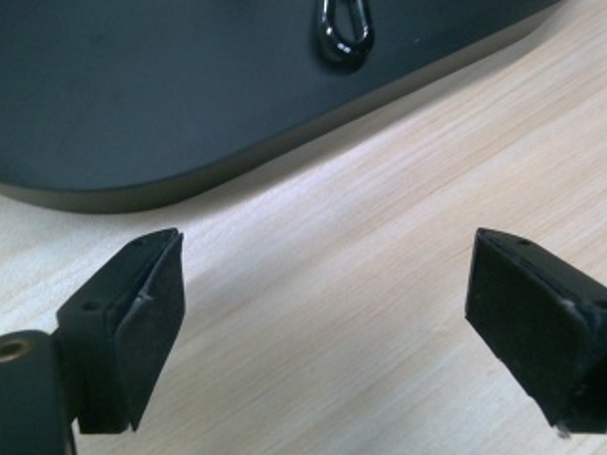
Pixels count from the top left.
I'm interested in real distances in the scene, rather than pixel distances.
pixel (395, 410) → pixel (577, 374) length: 0.081 meters
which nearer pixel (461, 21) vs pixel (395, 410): pixel (395, 410)
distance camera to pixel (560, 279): 0.076 meters
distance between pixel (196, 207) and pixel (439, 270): 0.090 meters
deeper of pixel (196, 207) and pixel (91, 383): pixel (196, 207)
